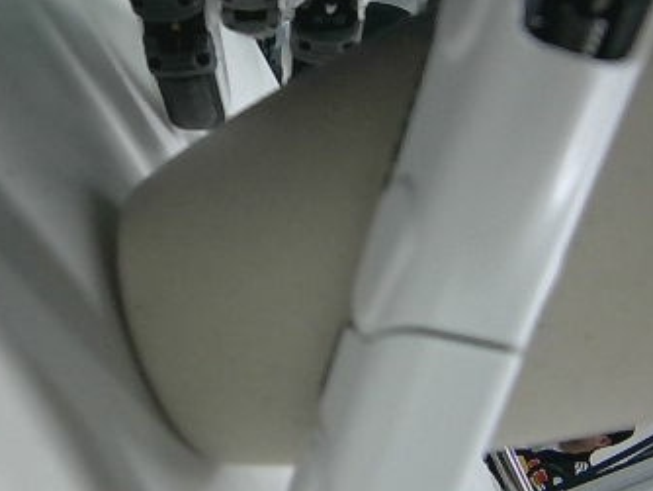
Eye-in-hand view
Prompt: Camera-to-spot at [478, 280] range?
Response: ~82 mm

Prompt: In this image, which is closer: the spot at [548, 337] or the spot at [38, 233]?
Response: The spot at [548, 337]

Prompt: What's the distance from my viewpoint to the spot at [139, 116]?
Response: ~220 mm

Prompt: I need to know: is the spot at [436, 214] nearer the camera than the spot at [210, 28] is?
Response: Yes

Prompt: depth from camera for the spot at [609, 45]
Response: ~75 mm

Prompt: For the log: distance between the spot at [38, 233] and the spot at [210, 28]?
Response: ~92 mm

